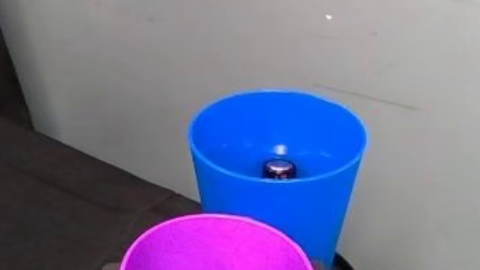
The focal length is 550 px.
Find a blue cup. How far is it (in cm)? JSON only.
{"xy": [249, 130], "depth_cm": 23.0}
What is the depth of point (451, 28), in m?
0.547
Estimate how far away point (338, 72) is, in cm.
64.5
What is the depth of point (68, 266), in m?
0.387
